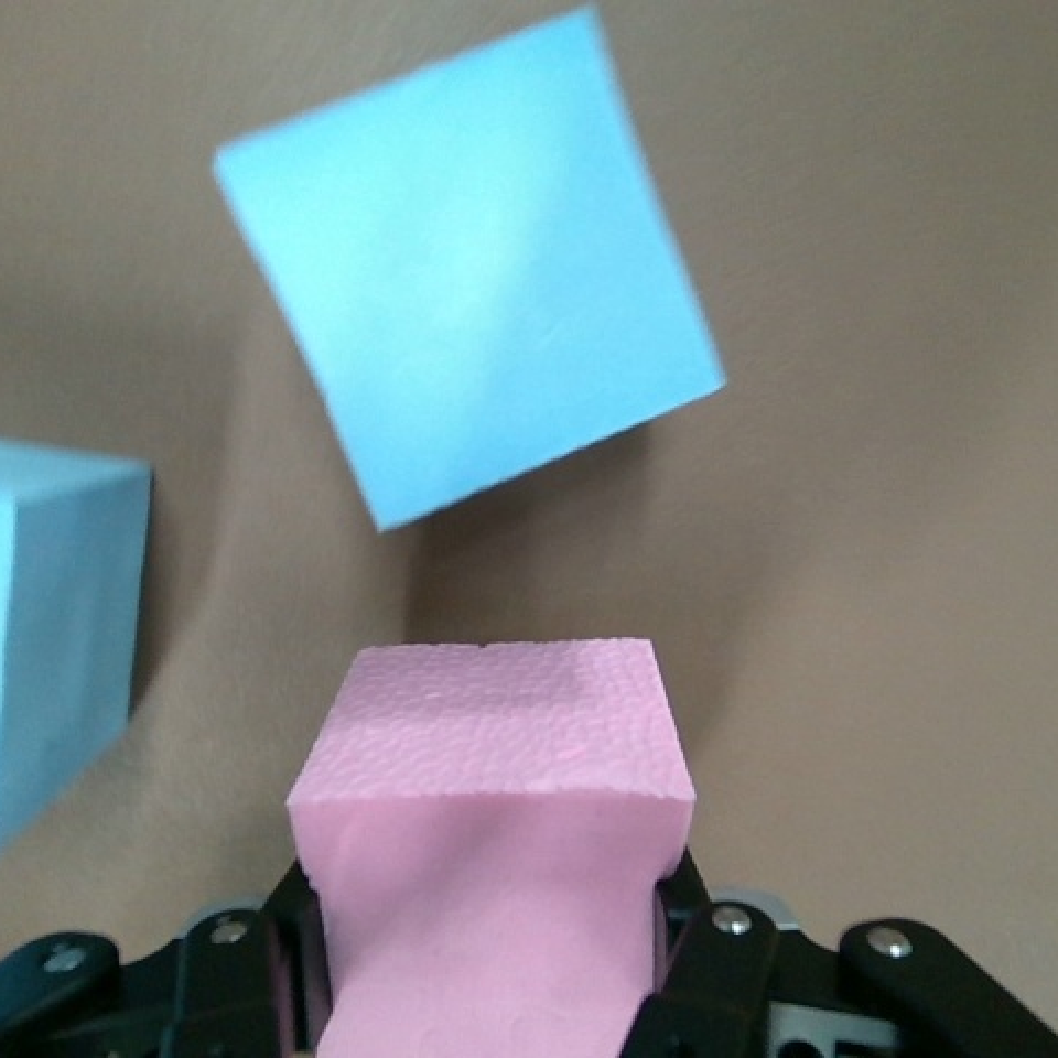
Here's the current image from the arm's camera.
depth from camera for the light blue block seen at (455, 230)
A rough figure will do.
13 centimetres.

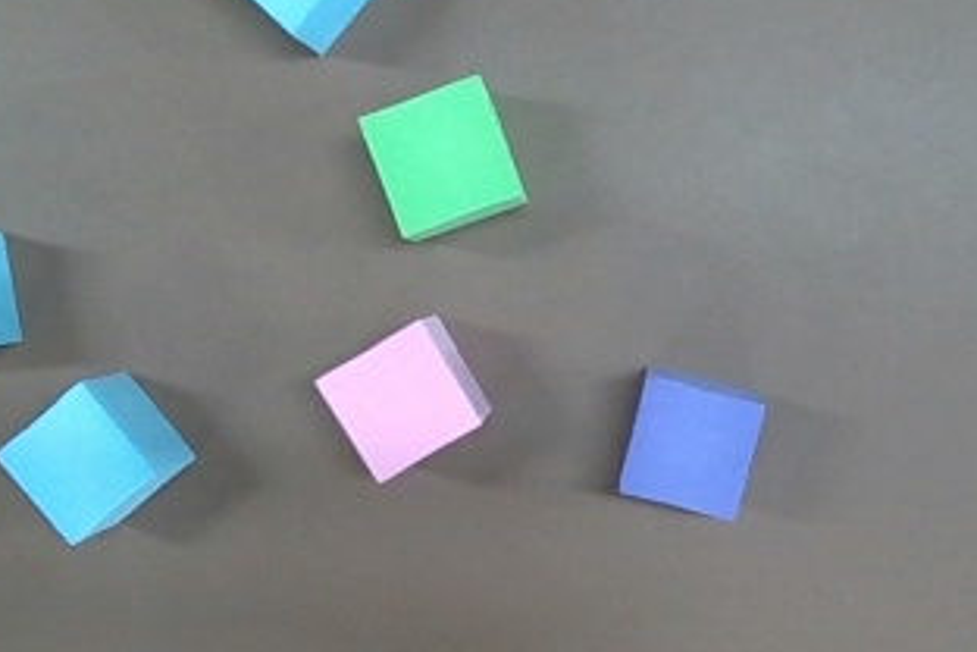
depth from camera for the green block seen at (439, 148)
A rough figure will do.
57 centimetres.

